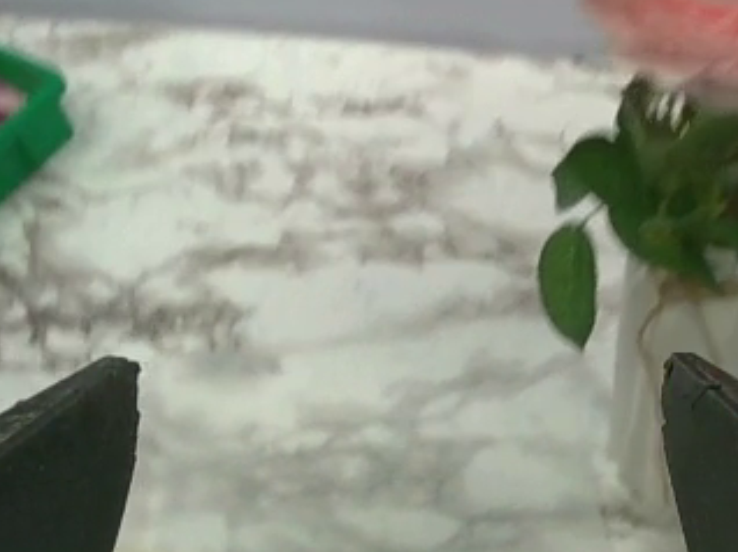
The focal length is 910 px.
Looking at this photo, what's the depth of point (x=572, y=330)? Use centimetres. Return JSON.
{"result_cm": 35.3}
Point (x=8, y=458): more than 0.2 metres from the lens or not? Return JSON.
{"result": false}
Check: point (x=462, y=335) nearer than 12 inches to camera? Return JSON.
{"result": false}
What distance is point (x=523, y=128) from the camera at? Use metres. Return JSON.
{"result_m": 0.713}
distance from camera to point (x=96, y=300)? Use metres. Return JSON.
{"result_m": 0.688}
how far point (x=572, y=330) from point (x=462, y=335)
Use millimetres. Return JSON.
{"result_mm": 260}
